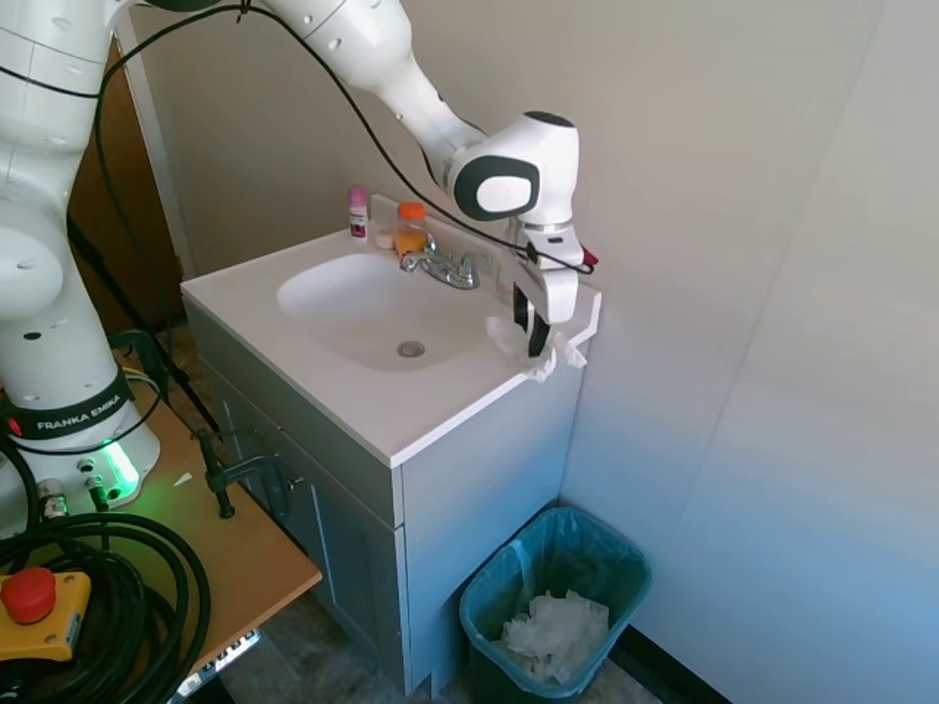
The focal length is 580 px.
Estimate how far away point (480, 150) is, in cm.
69.9
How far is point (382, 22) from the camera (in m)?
0.569
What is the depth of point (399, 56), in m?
0.611
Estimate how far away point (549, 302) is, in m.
0.765
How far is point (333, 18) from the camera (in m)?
0.553
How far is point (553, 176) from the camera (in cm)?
72.7
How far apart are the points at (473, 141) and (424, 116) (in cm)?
7.8
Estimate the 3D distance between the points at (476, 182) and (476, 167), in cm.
1.7
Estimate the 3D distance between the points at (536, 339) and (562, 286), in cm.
12.5
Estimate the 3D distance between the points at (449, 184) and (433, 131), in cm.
9.7
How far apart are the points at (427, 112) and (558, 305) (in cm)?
30.4
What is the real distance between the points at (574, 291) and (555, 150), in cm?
18.0
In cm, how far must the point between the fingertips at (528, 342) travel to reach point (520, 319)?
4.1
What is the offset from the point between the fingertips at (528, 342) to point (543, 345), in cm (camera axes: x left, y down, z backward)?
-1.8, 0.5, 4.4
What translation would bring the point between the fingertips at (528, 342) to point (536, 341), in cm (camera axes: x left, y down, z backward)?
-0.5, -0.1, 5.5
